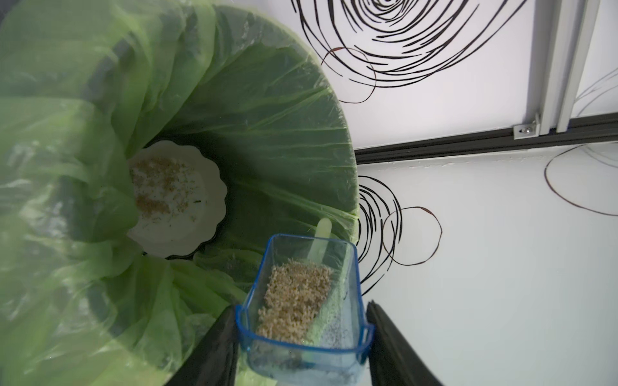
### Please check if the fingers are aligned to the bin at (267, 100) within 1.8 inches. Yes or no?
no

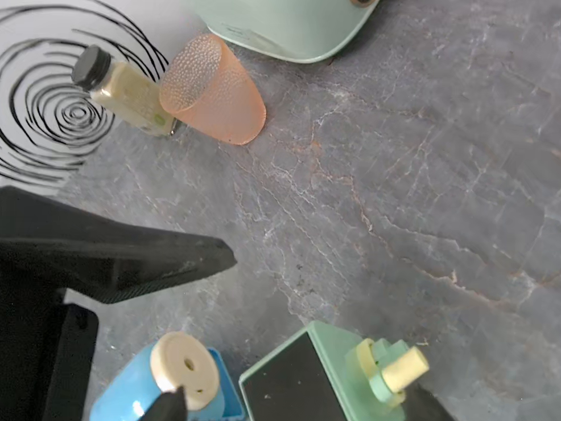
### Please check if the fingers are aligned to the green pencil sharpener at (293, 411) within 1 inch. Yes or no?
no

